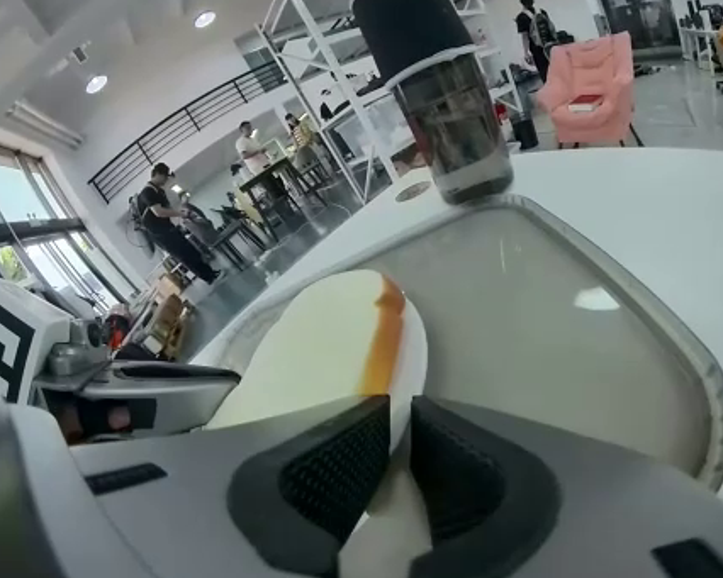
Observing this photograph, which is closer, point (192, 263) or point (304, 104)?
point (304, 104)

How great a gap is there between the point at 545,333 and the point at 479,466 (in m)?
0.074

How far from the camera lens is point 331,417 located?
88 millimetres

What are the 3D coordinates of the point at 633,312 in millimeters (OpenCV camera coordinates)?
(124, 14, 79)

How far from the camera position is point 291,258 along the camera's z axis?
2.205 m

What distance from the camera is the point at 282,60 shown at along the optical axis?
4.847 feet

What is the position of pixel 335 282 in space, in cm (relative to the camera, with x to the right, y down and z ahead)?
(-1.7, -0.4, 16.6)

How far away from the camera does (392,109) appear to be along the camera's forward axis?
141.4 centimetres

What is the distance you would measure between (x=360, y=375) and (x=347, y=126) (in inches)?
76.84

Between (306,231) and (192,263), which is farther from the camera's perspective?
(192,263)

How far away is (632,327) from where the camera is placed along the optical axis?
7.6 cm

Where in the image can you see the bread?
(319, 348)

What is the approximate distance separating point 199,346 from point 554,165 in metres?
2.402

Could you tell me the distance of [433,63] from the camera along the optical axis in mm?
151

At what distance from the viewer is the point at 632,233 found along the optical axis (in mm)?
106

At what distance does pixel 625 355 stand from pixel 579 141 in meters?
1.906

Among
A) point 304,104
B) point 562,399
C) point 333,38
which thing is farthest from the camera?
point 304,104

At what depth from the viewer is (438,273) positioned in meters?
0.186
